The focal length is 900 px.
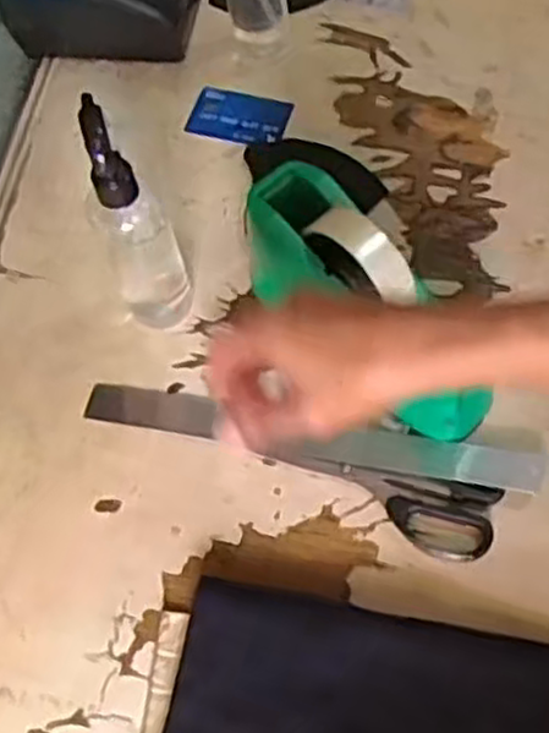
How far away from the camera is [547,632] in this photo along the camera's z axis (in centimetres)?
54.4

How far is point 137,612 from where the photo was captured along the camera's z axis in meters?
0.582

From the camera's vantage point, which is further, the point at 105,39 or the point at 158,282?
the point at 105,39

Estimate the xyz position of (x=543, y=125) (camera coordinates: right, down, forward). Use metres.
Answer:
(0.221, -0.198, 0.724)

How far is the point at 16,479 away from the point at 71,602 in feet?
0.327

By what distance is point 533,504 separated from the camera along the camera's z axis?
0.579 m

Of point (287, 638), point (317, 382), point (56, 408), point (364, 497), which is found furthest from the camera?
point (56, 408)

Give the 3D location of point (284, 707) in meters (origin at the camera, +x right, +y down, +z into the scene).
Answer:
(0.006, 0.201, 0.529)

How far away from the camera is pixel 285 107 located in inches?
30.44

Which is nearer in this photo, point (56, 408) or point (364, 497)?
point (364, 497)

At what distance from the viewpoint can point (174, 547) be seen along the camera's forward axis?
59.7cm

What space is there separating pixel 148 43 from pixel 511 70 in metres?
0.319

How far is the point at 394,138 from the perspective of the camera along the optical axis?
73.6 cm

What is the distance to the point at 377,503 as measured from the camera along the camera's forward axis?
59.3 centimetres

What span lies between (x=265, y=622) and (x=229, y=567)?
53 mm

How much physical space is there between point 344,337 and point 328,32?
0.471 meters

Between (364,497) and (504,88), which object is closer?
(364,497)

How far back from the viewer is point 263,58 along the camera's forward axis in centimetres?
79.1

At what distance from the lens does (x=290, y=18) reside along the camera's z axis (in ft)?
2.624

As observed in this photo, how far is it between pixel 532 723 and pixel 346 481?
18.8cm

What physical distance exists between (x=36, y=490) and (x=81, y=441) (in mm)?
45

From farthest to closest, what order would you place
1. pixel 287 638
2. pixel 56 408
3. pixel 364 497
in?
pixel 56 408, pixel 364 497, pixel 287 638

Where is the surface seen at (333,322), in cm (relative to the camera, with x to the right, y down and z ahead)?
(2.8, -2.1, 42.2)
